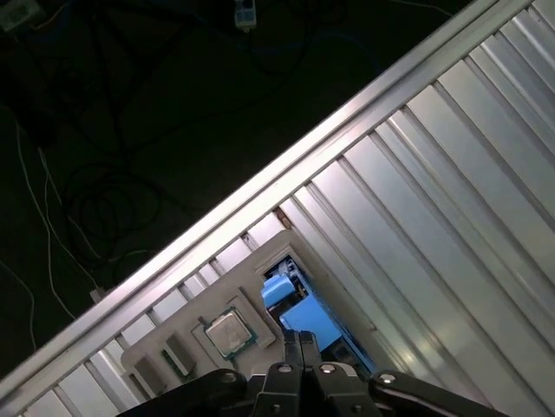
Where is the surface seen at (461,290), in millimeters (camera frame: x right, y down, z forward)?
(177, 75, 327)

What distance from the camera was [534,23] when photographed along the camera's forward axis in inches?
13.19

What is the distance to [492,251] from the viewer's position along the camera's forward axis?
0.33 m

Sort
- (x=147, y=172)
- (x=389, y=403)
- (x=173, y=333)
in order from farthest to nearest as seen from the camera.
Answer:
(x=147, y=172)
(x=173, y=333)
(x=389, y=403)

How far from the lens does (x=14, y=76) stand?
1.21 m

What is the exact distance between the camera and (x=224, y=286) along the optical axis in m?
0.32

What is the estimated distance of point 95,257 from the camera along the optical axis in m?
1.19

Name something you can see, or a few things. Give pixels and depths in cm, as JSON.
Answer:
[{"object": "counter", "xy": [451, 218], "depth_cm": 33.0}, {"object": "blue-railed disk", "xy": [305, 319], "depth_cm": 17.4}, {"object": "processor chip", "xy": [227, 332], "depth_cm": 31.0}, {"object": "grey fixture", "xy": [174, 334], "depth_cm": 32.0}]

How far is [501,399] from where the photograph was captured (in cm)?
32.3

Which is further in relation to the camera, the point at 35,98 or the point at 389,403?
the point at 35,98

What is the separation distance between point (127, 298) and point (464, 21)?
1.411ft

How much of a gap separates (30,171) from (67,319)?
53.7 centimetres

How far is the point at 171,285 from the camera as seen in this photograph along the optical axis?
0.33 m

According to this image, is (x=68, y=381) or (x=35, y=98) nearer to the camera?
(x=68, y=381)

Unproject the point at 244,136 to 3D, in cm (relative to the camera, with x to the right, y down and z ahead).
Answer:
(-11.2, -26.1, 117.5)

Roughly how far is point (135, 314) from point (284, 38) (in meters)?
1.11

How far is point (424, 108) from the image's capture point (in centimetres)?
33.5

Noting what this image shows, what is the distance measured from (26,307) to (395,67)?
4.623 feet
